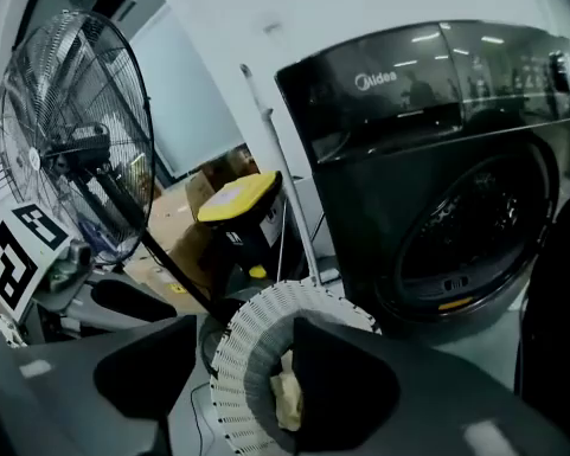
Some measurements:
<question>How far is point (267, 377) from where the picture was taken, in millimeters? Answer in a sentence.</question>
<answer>Looking through the camera, point (267, 377) is about 484mm away.</answer>
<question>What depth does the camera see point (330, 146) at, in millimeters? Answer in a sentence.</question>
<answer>Point (330, 146) is at a depth of 215mm.</answer>
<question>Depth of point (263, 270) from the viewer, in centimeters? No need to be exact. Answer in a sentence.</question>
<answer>The range from the camera to point (263, 270) is 101cm.</answer>
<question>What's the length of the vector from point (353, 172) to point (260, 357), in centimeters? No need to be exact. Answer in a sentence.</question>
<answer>Taking depth into account, point (353, 172) and point (260, 357) are 56cm apart.</answer>
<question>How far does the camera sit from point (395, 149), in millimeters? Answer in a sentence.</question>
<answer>The distance from the camera to point (395, 149) is 200mm.</answer>
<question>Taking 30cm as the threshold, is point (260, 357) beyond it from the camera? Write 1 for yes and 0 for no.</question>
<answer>1</answer>
